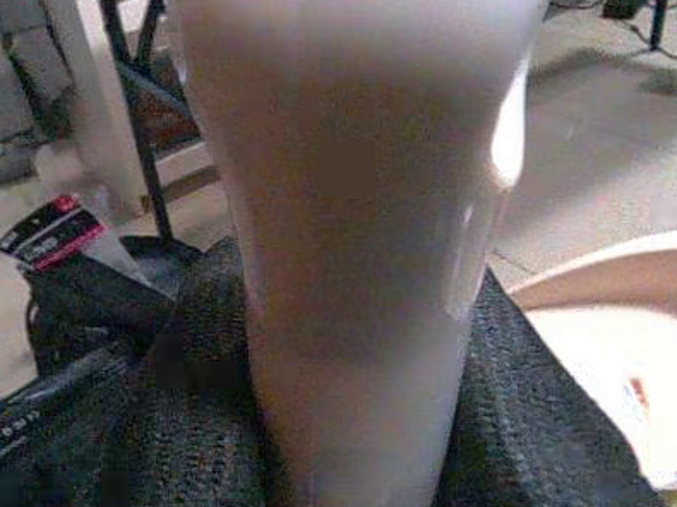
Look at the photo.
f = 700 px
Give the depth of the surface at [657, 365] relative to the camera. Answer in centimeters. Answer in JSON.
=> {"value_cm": 60}
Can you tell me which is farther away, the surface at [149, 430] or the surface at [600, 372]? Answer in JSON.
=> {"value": "surface at [600, 372]"}
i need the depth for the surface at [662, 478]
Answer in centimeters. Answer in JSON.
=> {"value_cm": 56}
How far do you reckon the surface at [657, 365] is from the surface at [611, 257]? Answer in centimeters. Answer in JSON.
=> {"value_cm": 9}
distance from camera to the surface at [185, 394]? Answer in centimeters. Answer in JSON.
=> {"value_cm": 6}
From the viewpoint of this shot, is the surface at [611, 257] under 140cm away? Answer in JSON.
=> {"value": true}
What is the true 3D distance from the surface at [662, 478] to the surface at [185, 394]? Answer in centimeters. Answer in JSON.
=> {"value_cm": 59}
